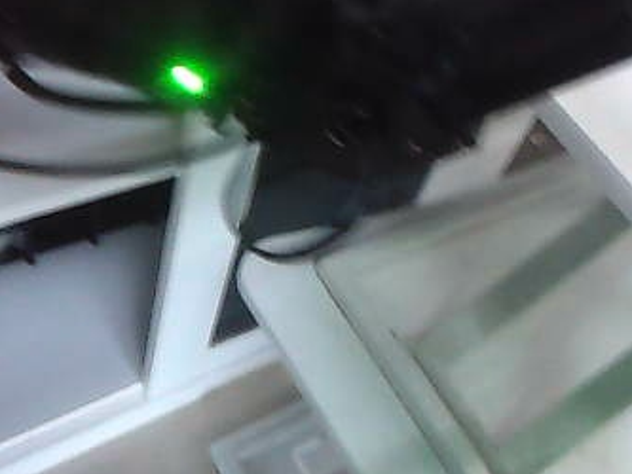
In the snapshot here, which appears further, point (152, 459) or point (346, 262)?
point (152, 459)

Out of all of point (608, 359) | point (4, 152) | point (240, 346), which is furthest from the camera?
point (240, 346)

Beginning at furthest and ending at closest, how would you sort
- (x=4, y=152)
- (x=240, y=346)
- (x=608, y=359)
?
(x=240, y=346) → (x=608, y=359) → (x=4, y=152)

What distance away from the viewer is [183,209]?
0.764 meters

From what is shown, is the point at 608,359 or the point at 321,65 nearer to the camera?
the point at 321,65

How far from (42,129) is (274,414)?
55.1cm

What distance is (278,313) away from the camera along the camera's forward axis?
0.775 metres

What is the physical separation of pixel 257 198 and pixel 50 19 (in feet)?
1.586

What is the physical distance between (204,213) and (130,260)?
38.2 centimetres

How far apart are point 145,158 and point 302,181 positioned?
0.163 meters

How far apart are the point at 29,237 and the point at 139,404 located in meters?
0.239

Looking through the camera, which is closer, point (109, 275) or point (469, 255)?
point (469, 255)

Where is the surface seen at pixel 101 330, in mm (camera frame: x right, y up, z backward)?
(-254, -112, -1072)

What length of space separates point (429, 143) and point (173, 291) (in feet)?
1.970

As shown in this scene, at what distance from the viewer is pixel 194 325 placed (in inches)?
37.62

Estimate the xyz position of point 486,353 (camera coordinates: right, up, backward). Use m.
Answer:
(0.156, -0.107, -0.780)

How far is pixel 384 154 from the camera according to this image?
30.8cm

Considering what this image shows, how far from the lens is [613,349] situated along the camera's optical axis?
81.6cm

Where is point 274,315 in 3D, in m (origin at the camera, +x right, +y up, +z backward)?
(-0.036, -0.070, -0.774)

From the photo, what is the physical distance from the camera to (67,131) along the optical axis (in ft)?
2.364

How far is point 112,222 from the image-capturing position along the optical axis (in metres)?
1.140

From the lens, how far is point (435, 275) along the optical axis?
837 millimetres

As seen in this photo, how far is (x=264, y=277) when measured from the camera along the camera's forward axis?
796 millimetres
